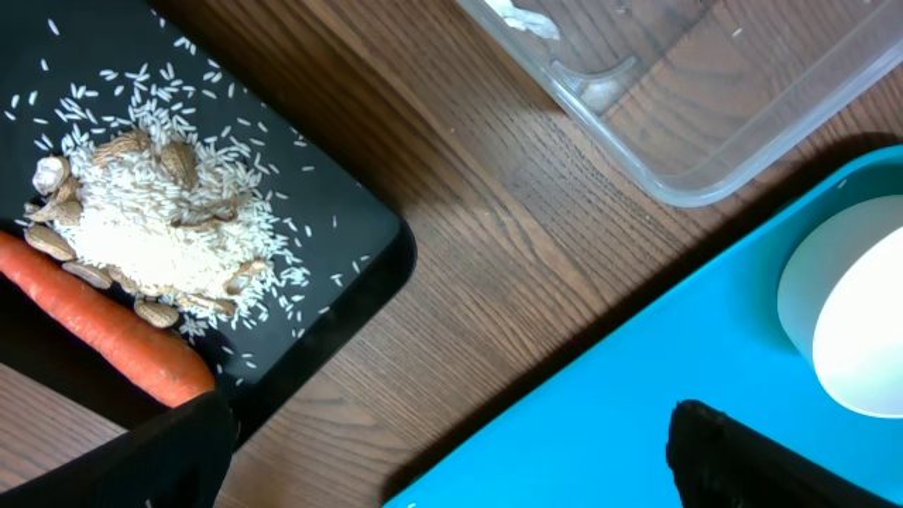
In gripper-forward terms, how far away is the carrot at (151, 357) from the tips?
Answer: approx. 12.0 cm
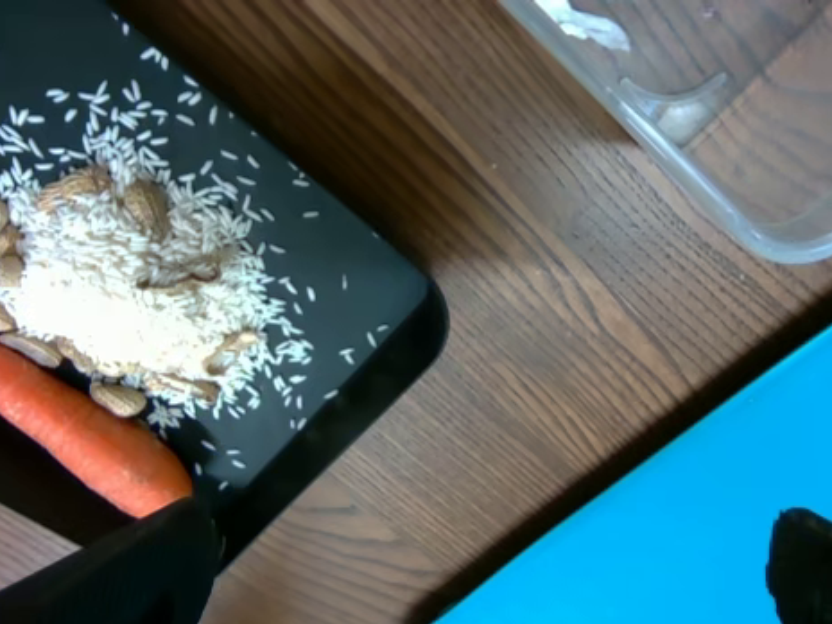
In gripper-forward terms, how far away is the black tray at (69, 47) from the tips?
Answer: approx. 14.9 cm
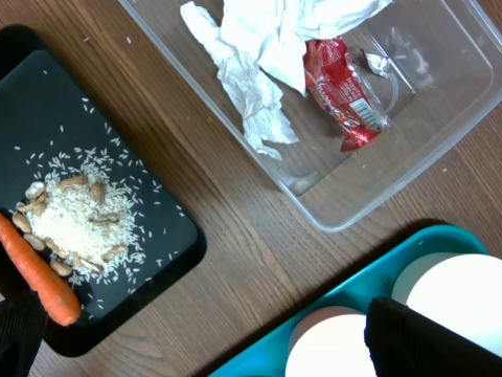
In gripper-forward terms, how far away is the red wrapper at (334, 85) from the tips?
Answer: approx. 24.9 cm
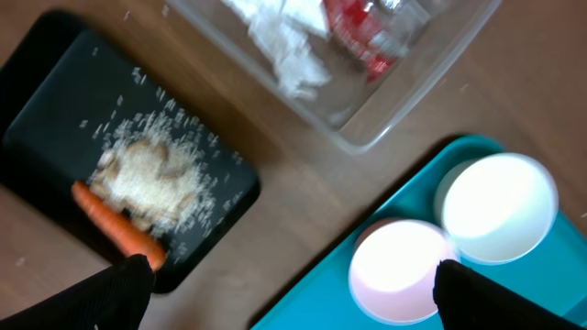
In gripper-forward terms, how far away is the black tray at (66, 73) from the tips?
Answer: approx. 25.7 cm
